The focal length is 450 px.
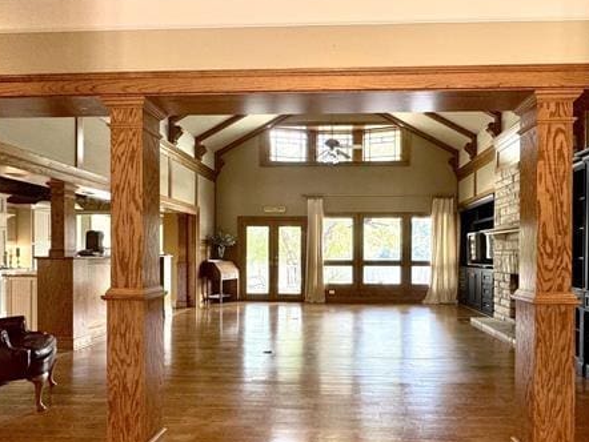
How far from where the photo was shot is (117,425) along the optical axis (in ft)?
7.83

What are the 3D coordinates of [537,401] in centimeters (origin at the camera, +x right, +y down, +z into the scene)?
(123, 91, 213)

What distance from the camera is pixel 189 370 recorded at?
444 cm

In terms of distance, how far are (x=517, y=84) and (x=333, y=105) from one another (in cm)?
95

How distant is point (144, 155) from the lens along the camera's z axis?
2510 millimetres

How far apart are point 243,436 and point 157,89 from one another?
213 centimetres

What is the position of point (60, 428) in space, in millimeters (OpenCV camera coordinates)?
(-1574, 1408, 3082)

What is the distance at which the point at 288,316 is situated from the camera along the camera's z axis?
326 inches

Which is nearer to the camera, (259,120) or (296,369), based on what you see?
(296,369)

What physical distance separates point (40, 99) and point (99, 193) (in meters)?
4.27

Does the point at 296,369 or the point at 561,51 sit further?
the point at 296,369

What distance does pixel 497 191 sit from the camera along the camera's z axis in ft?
24.7

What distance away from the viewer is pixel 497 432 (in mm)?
2798

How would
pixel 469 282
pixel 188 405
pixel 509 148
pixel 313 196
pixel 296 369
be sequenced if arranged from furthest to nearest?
1. pixel 313 196
2. pixel 469 282
3. pixel 509 148
4. pixel 296 369
5. pixel 188 405

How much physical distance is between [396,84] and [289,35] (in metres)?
0.61

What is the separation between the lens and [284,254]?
1107 cm

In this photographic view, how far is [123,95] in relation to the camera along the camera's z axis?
2473mm

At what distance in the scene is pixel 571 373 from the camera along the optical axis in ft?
6.95

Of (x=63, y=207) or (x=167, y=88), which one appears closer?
(x=167, y=88)

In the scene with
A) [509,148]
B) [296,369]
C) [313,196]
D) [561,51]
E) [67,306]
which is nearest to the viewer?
[561,51]

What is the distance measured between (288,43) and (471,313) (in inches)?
294

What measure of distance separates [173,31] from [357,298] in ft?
29.2

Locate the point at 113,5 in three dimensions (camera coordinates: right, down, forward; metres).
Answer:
(-0.92, -1.10, 2.50)
